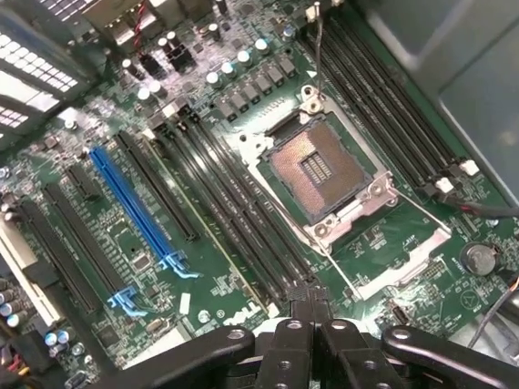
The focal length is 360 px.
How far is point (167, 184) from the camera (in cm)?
24.8
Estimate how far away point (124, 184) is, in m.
0.24
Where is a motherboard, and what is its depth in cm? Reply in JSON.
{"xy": [258, 156], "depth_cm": 24.6}
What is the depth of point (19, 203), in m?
0.25
